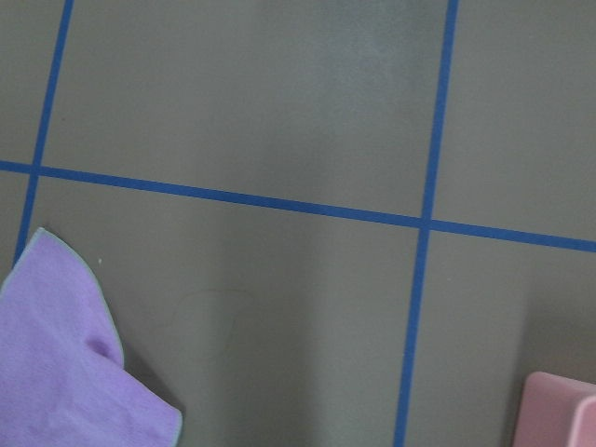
Query: what is distance of pixel <252, 68> to the camera
Result: 0.434 m
Query: Camera-to-pixel <196, 23> range?
Result: 0.443 m
Query: Distance of pixel <196, 23> relative to pixel <29, 153>?
Result: 0.220 m
Query: How far is pixel <29, 153> from where the picture was taken?
Result: 0.448 m
Query: Estimate the distance from the camera to pixel <505, 65>.
Result: 0.411 m
Query: I'd like the distance from the camera to pixel <183, 46>.
Result: 0.442 m
Query: Estimate depth: pixel <535, 344>.
Result: 0.389 m
Query: Give the depth of pixel <253, 121> relative to the camera.
Result: 0.430 m
